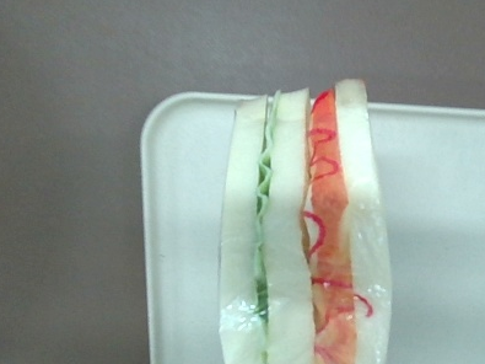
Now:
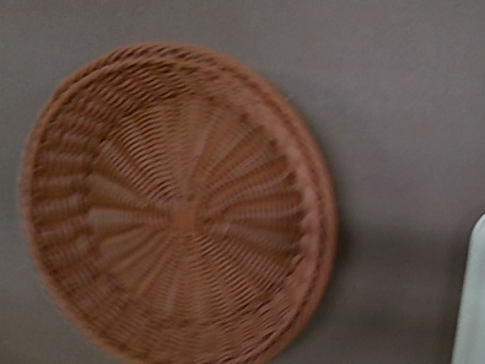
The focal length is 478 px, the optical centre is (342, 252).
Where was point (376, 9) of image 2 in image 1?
out of view
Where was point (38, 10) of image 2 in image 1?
out of view
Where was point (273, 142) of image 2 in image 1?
out of view
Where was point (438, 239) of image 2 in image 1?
[106, 158]
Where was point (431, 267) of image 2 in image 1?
[103, 199]
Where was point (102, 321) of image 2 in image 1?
out of view
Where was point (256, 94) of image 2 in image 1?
out of view
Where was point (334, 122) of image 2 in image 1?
out of view
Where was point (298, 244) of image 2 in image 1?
out of view
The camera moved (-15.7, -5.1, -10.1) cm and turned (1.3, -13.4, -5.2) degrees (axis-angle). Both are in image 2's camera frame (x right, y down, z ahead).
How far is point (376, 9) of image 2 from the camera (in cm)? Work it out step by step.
Same point in image 1: out of view, so can't triangulate
Depth: about 39.8 cm
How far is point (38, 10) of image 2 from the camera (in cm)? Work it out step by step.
Same point in image 1: out of view, so can't triangulate
Depth: about 44.2 cm
